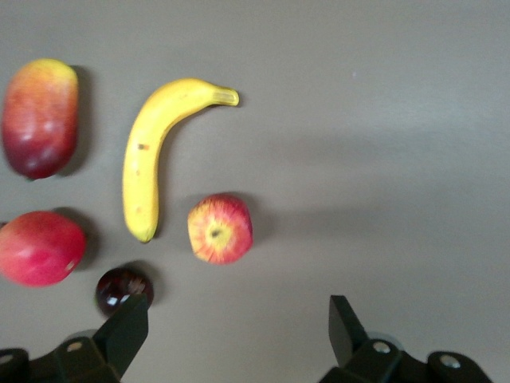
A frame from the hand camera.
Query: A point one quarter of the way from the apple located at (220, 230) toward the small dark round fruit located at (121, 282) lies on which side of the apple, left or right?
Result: Left.
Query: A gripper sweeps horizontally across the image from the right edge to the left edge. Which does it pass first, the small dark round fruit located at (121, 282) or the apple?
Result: The apple.
